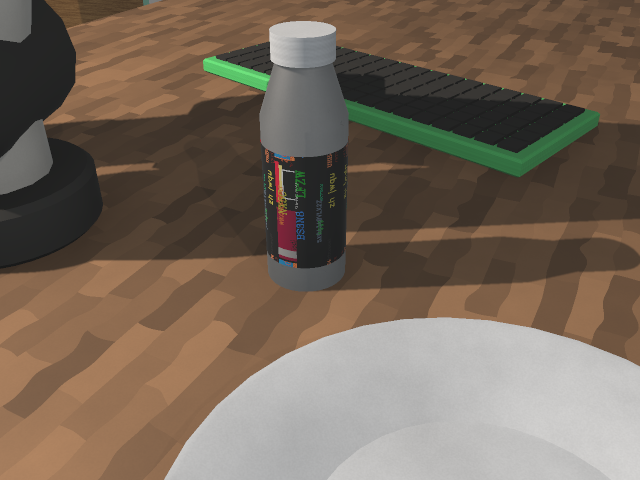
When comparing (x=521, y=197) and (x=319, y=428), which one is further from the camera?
(x=521, y=197)

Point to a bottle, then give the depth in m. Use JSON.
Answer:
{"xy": [304, 158], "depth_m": 0.293}

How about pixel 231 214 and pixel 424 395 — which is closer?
pixel 424 395

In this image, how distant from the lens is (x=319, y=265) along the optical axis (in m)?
0.327

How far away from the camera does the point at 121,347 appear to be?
0.298 meters

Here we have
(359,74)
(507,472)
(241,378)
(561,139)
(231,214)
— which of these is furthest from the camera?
(359,74)

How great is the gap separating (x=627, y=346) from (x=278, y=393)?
0.552ft

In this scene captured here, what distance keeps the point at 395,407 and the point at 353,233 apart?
14.7 cm

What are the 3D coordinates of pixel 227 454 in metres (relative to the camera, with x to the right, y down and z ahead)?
(-0.033, 0.077, 0.226)

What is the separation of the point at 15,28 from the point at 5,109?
4.5cm

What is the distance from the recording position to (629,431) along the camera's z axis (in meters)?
0.240

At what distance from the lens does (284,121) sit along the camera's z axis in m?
0.287

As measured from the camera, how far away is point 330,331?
307mm

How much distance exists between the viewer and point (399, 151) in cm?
48.5

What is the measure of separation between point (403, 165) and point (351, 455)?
26.7cm

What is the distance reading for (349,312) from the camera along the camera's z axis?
12.58 inches

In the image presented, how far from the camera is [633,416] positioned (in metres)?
0.244

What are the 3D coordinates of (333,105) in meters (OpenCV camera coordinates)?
(0.006, -0.061, 0.289)
